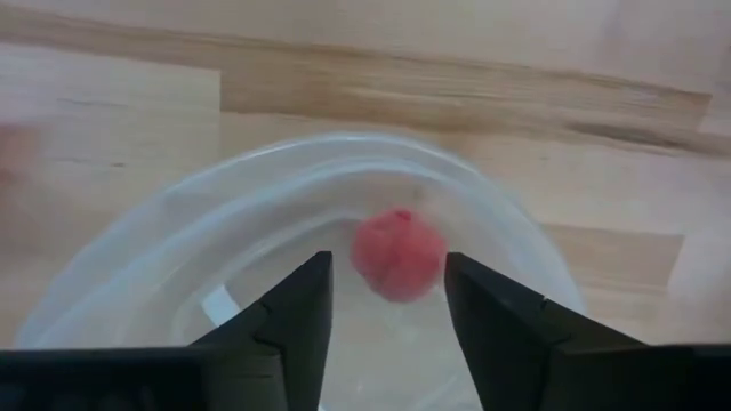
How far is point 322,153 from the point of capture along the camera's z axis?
0.444ft

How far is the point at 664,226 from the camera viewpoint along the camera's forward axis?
0.525 feet

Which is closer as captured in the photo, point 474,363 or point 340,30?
point 474,363

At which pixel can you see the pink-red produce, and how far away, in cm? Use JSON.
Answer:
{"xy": [398, 254], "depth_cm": 13.7}

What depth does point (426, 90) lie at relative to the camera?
133 mm

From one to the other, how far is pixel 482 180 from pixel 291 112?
0.251 feet

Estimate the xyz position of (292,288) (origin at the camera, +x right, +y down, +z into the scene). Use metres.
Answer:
(-0.015, 0.018, 0.080)

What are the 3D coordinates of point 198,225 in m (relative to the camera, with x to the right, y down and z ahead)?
(-0.061, 0.007, 0.138)

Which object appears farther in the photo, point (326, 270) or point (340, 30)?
point (340, 30)

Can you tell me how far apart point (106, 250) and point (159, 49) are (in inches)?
2.98

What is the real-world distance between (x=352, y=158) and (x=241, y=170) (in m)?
0.040

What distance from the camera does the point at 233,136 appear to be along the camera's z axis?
5.13 inches

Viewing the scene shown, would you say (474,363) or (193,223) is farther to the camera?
(193,223)

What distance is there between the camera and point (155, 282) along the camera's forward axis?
0.143 metres

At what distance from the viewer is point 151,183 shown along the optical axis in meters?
0.132

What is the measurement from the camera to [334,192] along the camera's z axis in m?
0.139

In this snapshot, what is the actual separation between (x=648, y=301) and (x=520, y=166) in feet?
0.317

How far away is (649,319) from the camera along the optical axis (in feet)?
0.569
